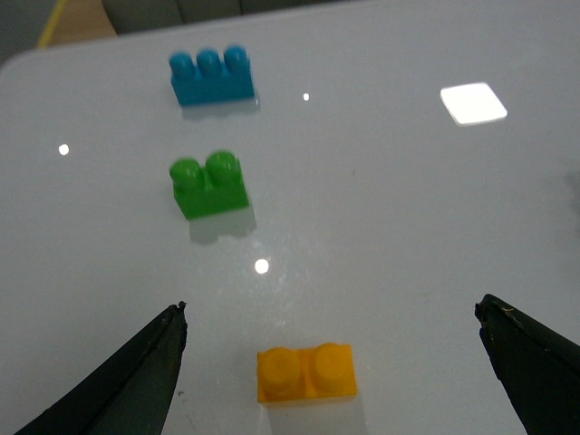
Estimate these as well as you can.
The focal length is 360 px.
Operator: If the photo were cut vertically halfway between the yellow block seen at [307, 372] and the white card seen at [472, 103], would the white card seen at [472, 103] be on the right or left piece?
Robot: Right
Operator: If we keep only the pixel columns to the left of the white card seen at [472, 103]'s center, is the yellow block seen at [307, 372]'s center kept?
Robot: Yes
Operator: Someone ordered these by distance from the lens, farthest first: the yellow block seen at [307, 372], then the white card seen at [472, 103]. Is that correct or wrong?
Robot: Wrong
